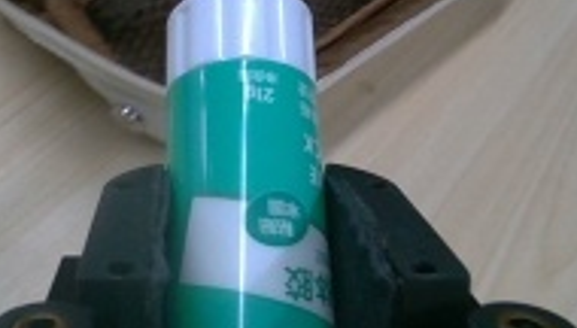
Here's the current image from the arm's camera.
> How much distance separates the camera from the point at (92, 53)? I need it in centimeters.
roughly 16.8 centimeters
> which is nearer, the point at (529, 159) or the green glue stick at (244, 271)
the green glue stick at (244, 271)
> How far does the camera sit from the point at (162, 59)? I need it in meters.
roughly 0.182 meters
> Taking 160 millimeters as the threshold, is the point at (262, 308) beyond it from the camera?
no
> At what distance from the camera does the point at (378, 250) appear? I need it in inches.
roughly 3.3 inches
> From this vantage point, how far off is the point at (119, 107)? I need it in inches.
roughly 7.0 inches
